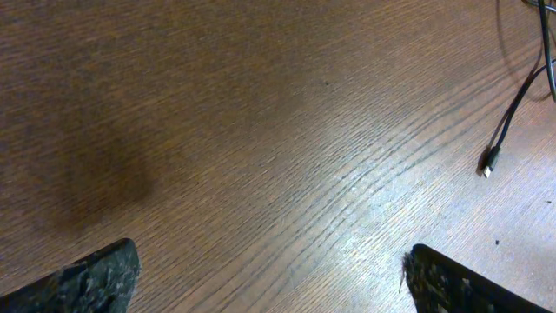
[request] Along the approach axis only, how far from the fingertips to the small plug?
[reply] Approximately 5.6 in
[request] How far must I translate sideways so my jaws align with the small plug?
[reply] Right 7.2 in
